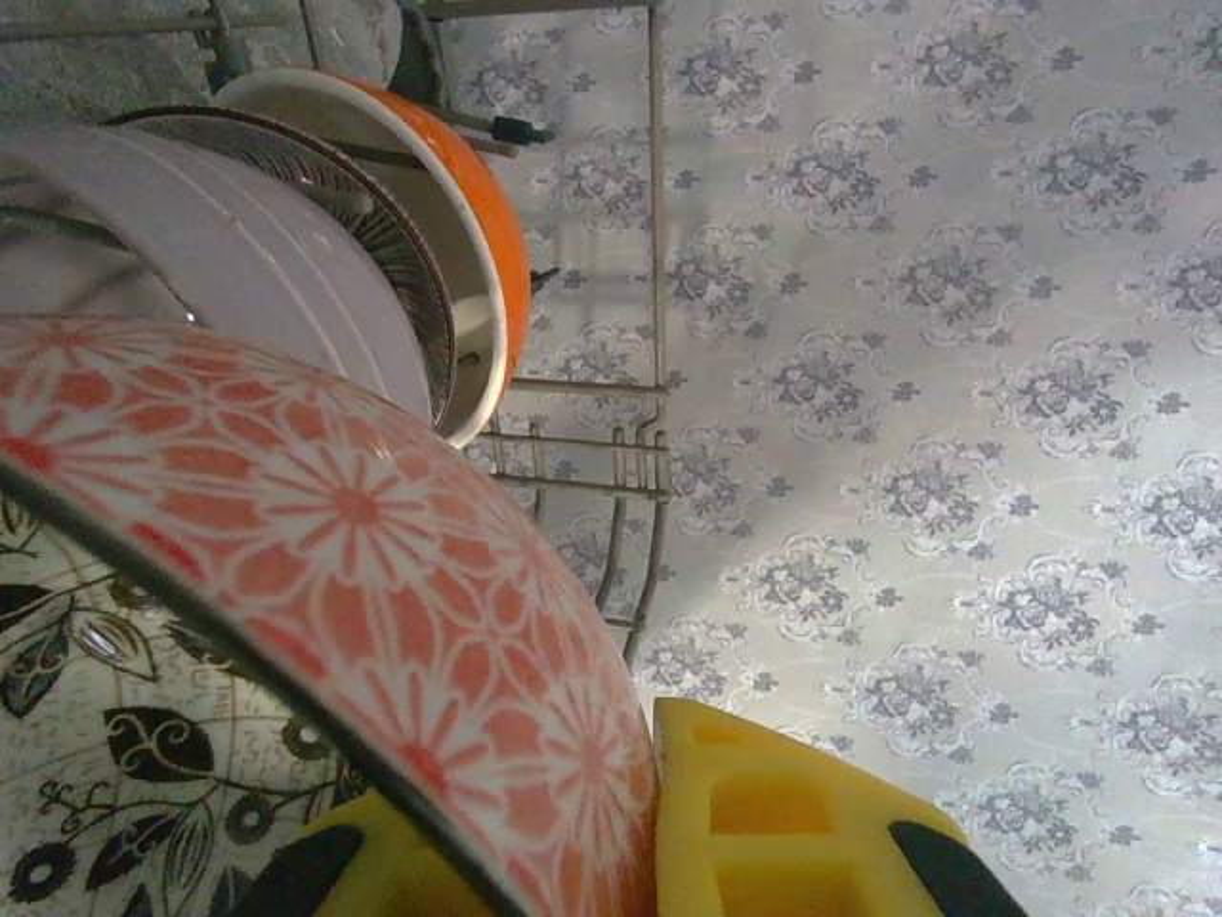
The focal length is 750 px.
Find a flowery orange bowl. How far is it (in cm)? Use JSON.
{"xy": [294, 514], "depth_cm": 5.3}
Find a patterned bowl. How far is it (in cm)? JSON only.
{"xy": [329, 553], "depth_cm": 5.2}
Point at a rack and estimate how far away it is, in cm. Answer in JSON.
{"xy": [634, 457], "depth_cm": 44.9}
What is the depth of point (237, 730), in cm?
11.5
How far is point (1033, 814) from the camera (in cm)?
40.8
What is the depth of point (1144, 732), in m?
0.392
